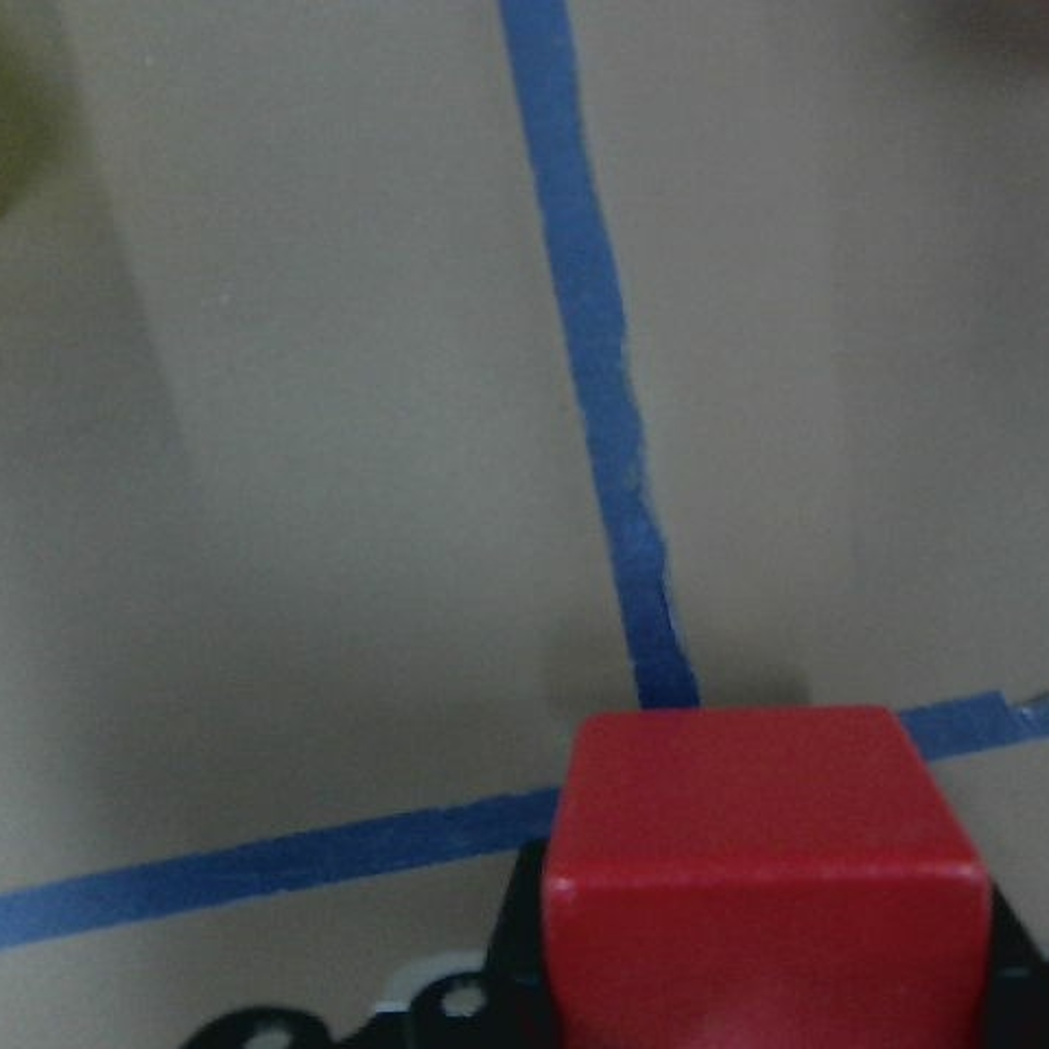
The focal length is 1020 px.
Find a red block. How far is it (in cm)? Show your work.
Position in the image: (765, 879)
Endpoints: (545, 878), (986, 878)
Apparent size = 986 − 545 = 441 px
True size ≈ 5.0 cm
Depth = focal length × true size / apparent size = 1020 × 5.0 / 441 = 11.6 cm
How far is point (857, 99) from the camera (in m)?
0.151
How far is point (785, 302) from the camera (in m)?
0.158
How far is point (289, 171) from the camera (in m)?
0.154
